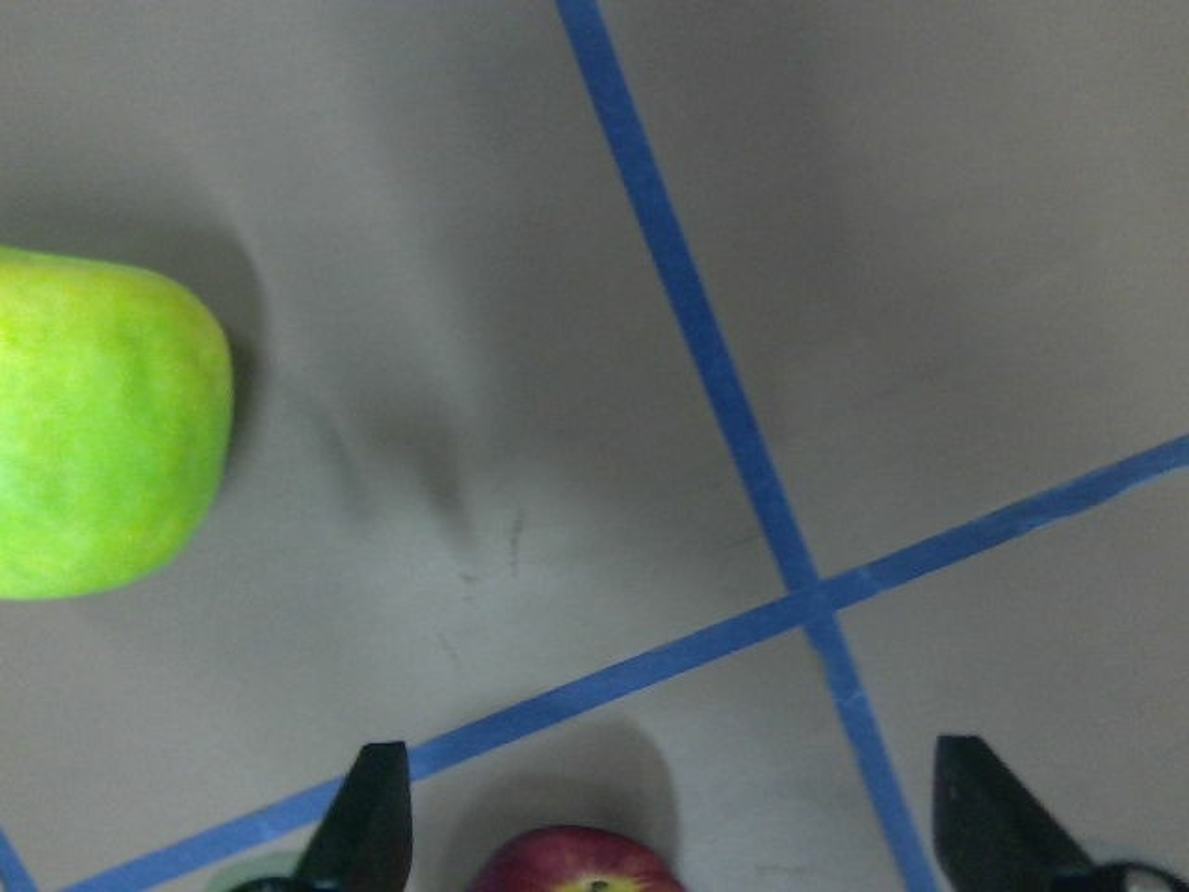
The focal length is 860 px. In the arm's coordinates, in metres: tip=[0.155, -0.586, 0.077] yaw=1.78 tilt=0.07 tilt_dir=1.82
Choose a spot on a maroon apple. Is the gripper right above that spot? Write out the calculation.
Maroon apple: at (550, 859)
Spot straight below the gripper: (623, 620)
Offset right in the picture ≈ -0.023 m
Offset up in the picture ≈ -0.068 m
Picture right, in the arm's axes = (cos(yaw), sin(yaw)) = (cos(1.78), sin(1.78)) = (-0.208, 0.978)
Picture up, in the arm's axes = (-sin(yaw), cos(yaw)) = (-0.978, -0.208)
Move = offset right × picture right + offset up × picture up = -0.023 × (-0.208, 0.978) + (-0.068) × (-0.978, -0.208) = (0.071, -0.008) m
Goal = tip + move = (0.155, -0.586) + (0.071, -0.008) = (0.226, -0.594) m
Distance to move = √(0.071² + (-0.008)²) = 0.071 m
Lined up (within 0.02 m)? 0.071 ≥ 0.02, so no
